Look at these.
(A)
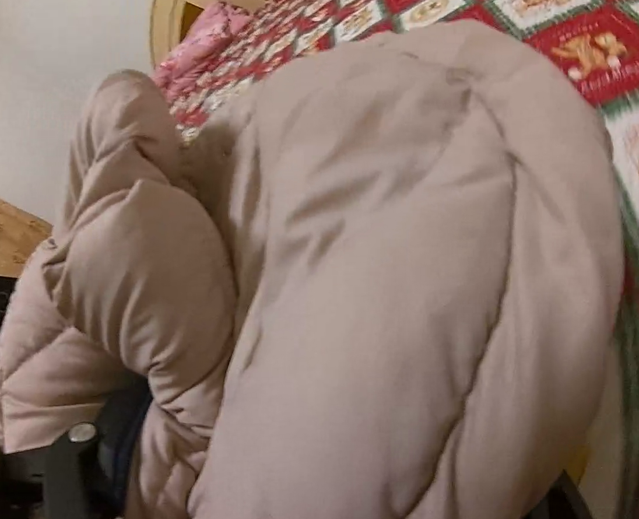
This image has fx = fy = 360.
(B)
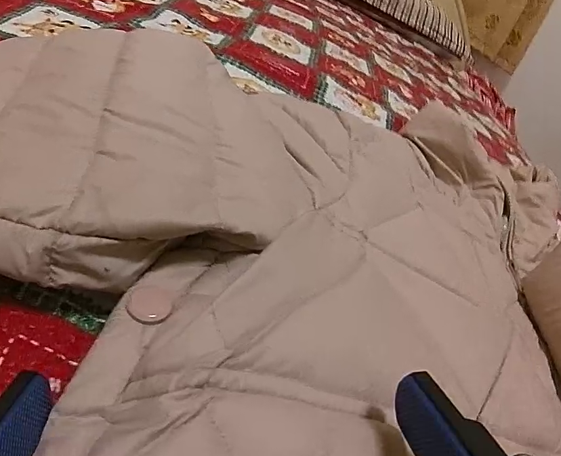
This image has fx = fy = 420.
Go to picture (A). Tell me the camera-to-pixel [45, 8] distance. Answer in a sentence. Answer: Along the camera's viewing axis, pixel [45, 8] is 4 feet out.
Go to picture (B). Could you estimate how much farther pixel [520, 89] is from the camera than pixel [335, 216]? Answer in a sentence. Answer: Depth-wise, pixel [520, 89] exceeds pixel [335, 216] by 5 feet.
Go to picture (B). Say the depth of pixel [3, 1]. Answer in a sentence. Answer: The z-distance from the camera to pixel [3, 1] is 1 foot.
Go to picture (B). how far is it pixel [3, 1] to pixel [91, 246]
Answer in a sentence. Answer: A string stretched from pixel [3, 1] to pixel [91, 246] would measure 1 foot.
